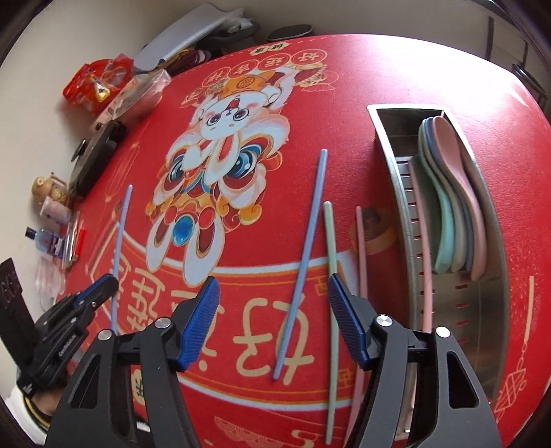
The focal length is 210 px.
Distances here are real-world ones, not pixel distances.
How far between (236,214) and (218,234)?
0.092 ft

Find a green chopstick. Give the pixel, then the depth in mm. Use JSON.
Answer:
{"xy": [330, 247], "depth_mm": 171}

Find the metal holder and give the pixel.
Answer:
(488, 303)

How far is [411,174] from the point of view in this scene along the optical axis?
17.0cm

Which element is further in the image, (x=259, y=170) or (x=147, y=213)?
(x=147, y=213)

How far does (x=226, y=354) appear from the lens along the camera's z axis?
17.2 cm

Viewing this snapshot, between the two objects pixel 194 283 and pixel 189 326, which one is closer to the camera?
pixel 189 326

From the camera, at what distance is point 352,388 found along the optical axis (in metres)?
0.127

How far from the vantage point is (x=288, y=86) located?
0.924ft

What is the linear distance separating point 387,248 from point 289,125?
0.614 feet

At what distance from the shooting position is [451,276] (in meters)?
0.129

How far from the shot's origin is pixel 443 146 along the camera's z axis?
13.1 centimetres

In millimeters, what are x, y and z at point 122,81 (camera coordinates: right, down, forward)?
(-546, -539, 491)

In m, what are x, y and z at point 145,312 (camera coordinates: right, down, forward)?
(-0.160, 0.105, 0.220)

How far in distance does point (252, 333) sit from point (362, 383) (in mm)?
104

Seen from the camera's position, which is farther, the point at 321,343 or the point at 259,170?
the point at 259,170

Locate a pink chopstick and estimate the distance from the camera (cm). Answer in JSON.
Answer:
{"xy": [360, 261], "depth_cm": 16.1}

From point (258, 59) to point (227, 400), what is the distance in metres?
0.578

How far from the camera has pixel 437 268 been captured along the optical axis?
13.1 centimetres

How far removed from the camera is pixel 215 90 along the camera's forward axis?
357 mm
